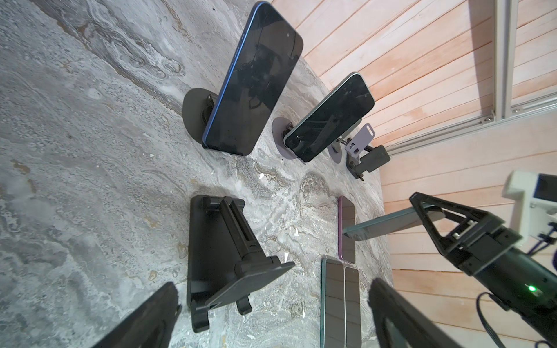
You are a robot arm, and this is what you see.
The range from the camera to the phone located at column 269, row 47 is 19.4 cm.
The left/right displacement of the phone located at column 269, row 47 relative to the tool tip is 0.4 cm to the left.
